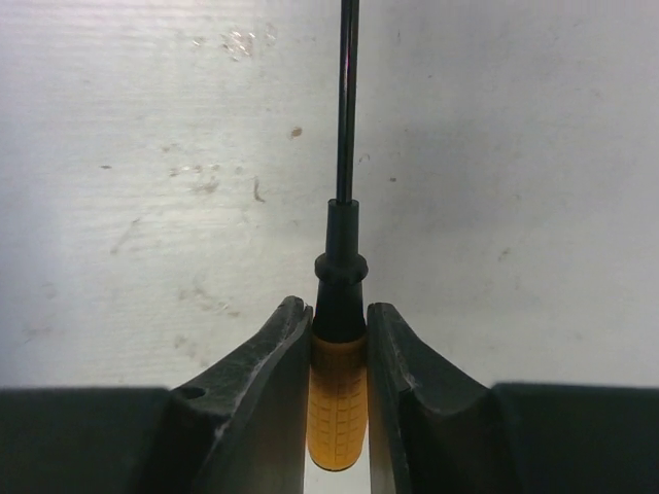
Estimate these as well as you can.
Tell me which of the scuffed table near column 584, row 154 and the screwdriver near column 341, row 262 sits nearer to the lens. The screwdriver.
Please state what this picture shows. The picture shows a tool with a black shaft and an orange and black handle held between two dark gripper fingers above a pale, marked surface.
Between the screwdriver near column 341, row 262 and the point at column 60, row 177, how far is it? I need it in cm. 11.7 cm.
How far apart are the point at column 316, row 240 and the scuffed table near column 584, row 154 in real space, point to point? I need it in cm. 11.5 cm.
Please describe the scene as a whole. Two dark gripper fingers enter from the lower edge of the view and close around an orange and black handle. A thin dark shaft extends from the handle to the top of the view. Behind it lies a pale surface with scattered brownish marks and scuffs.
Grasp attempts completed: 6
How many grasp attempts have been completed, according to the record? 6 grasp attempts
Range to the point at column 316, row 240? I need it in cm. 18.4 cm.
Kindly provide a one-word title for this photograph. Grip
